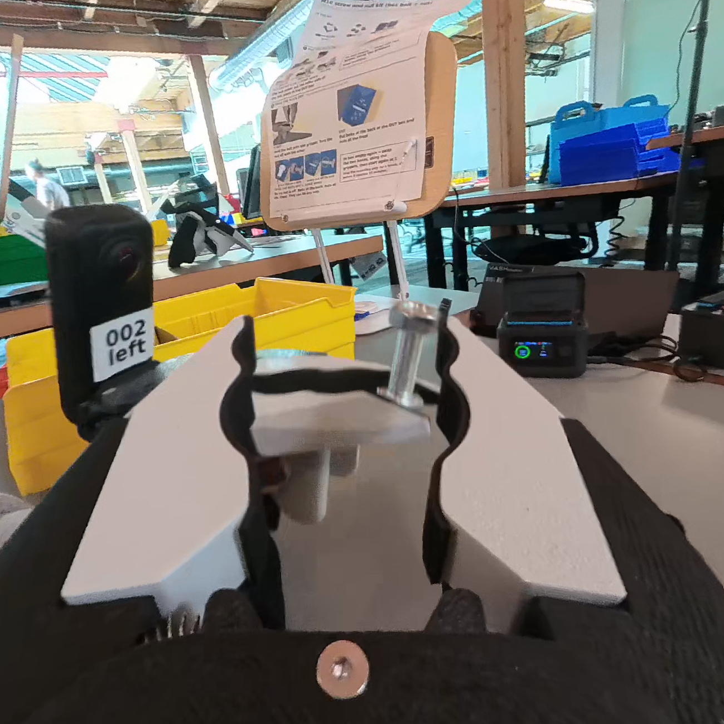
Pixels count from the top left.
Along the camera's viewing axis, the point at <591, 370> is 436 mm out.
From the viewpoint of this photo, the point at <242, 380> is 103 mm away.
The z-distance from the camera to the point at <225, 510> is 72 mm.
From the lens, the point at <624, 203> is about 3595 mm away.
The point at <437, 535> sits 75 mm from the camera.
